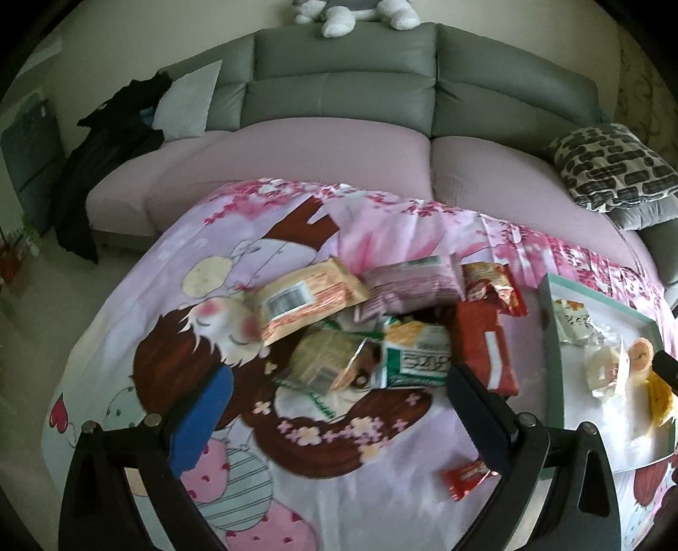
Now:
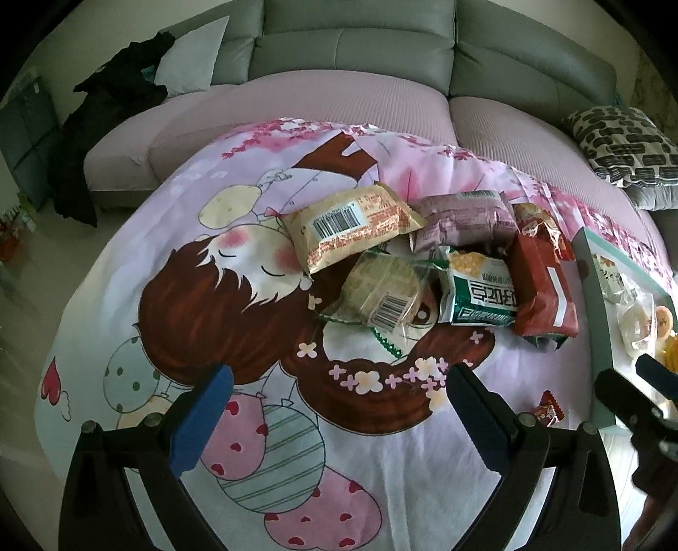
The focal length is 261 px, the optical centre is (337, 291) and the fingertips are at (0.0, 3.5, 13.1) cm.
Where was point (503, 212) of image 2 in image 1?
[446, 279]
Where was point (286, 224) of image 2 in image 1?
[250, 298]
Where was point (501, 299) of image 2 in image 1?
[434, 366]
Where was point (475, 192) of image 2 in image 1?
[421, 260]
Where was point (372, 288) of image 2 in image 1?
[311, 361]
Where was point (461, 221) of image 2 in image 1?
[403, 292]
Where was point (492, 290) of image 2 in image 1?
[426, 357]
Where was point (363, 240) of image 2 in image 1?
[311, 315]
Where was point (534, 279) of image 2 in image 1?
[466, 347]
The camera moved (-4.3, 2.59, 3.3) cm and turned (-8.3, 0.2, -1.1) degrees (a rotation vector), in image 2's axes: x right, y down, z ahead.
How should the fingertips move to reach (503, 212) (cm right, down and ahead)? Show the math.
Same point in image 1: (446, 279)
Lens distortion: too large to triangulate
Depth ≈ 17.6 cm
Right of the camera ≈ 13.6 cm
Down from the camera ≈ -6.5 cm
From the fingertips = (right, down, depth) - fingertips = (13.6, -6.5, 17.6) - (0.0, 3.5, 13.1) = (13.6, -10.0, 4.5) cm
Is that point where the fingertips would close? no
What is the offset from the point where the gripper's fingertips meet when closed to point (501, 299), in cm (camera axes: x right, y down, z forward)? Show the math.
Same point in image 1: (434, 366)
Lens distortion: too large to triangulate
Depth ≈ 15.8 cm
Right of the camera ≈ 11.5 cm
Down from the camera ≈ 0.6 cm
From the fingertips = (right, down, depth) - fingertips = (11.5, 0.6, 15.8) - (0.0, 3.5, 13.1) = (11.5, -2.9, 2.7) cm
Is that point where the fingertips would close? no
